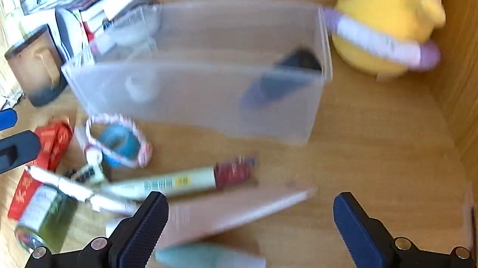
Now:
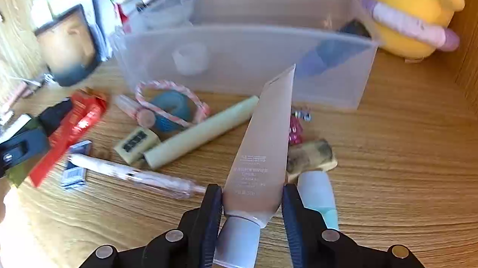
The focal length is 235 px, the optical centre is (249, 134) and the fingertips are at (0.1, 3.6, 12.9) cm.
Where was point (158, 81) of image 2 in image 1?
[108, 114]
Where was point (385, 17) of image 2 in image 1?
[349, 36]
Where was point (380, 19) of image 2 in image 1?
[344, 36]
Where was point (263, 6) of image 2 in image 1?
[226, 21]
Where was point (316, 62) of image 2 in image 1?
[260, 96]
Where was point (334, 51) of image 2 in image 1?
[278, 87]
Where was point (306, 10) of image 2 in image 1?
[270, 23]
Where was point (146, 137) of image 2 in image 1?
[94, 174]
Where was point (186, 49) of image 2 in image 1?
[138, 77]
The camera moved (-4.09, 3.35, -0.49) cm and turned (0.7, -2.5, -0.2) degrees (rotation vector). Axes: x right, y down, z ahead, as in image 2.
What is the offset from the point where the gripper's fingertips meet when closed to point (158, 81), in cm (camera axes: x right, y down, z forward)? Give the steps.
Same point in image 1: (108, 114)
Lens distortion: too large to triangulate
Estimated depth: about 21.0 cm
Right of the camera: about -8.7 cm
Down from the camera: about -5.1 cm
Offset = (right, down, depth) - fingertips = (-8.7, -5.1, 21.0) - (0.1, 3.6, 12.9) = (-8.8, -8.7, 8.1) cm
Between the fingers? no
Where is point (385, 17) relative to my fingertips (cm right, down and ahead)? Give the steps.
Same point in image 1: (349, 36)
Lens distortion: too large to triangulate
Estimated depth: about 20.0 cm
Right of the camera: about 14.7 cm
Down from the camera: about -12.6 cm
Offset = (right, down, depth) - fingertips = (14.7, -12.6, 20.0) - (0.1, 3.6, 12.9) = (14.6, -16.2, 7.1) cm
Between the fingers? no
